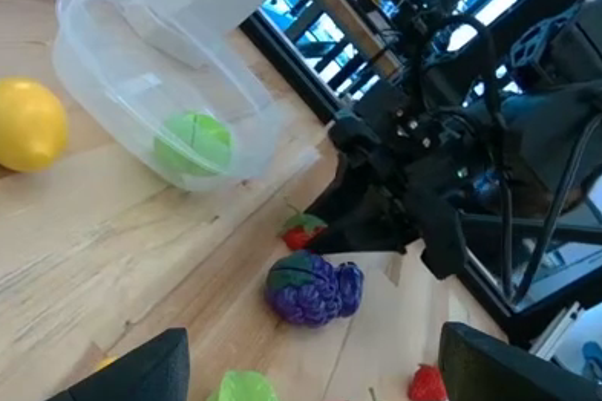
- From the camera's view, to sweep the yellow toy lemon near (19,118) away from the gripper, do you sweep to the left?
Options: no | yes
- yes
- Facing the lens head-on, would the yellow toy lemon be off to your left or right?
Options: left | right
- right
